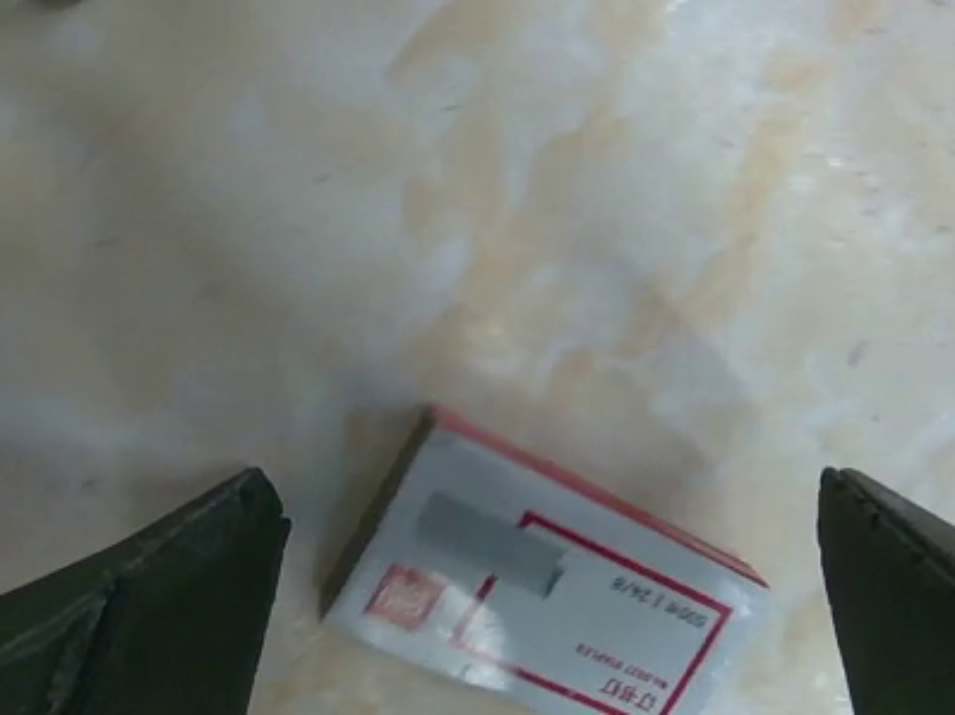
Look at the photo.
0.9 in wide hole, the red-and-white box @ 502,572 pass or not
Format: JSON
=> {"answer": false}
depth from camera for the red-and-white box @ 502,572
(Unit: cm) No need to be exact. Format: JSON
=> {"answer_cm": 17}
